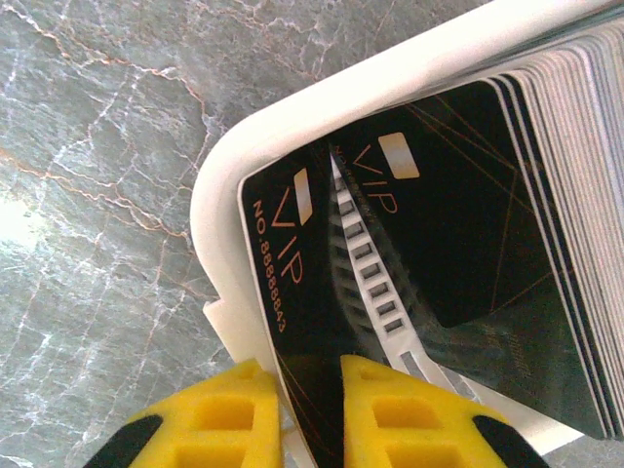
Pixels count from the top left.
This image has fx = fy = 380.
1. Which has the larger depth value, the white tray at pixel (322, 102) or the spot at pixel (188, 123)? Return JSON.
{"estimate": "spot at pixel (188, 123)"}
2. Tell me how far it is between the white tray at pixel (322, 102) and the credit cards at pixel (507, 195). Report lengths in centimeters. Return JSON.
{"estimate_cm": 3.6}
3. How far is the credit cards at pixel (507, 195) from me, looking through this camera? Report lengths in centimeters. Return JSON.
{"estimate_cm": 6.6}
